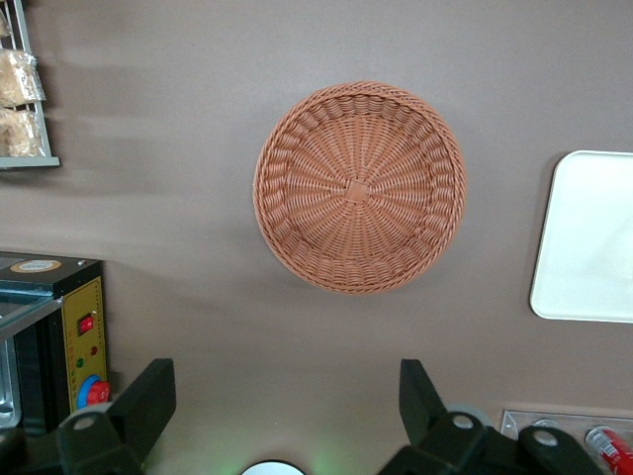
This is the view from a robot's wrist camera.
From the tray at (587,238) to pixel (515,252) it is 11.0 cm.
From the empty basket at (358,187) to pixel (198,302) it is 32.2 cm.
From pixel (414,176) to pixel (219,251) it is 32.5 cm.
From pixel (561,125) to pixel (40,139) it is 75.4 cm.
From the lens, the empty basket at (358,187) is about 57.2 cm away.
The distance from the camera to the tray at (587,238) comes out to 59.1 cm.
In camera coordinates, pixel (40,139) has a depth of 54.8 cm.
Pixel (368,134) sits 55.4 cm from the camera.
